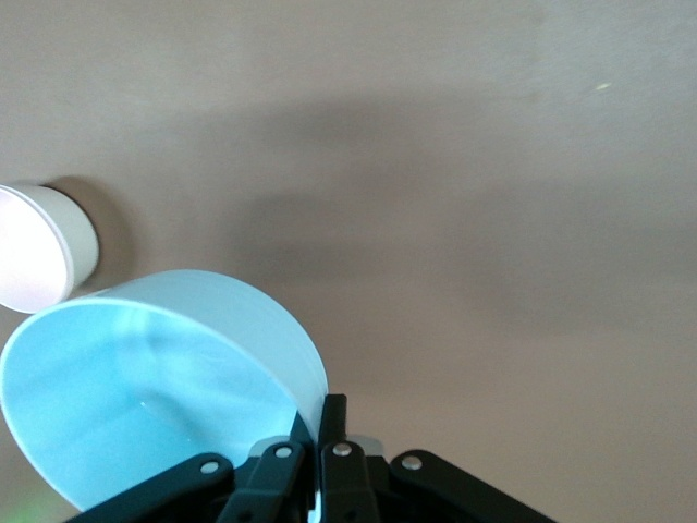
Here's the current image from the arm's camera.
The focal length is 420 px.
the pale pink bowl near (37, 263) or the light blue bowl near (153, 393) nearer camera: the light blue bowl
